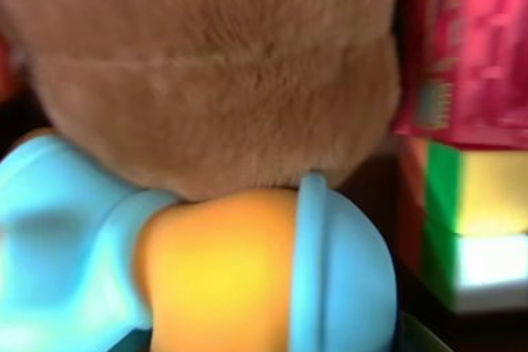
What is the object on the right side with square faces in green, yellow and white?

It is a multicoloured puzzle cube.

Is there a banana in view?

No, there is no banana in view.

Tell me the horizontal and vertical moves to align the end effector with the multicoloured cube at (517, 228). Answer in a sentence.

Translate 6.6 cm right and 0.4 cm up.

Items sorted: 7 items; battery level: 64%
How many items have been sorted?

7 items have been sorted.

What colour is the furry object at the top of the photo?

The furry object is brown.

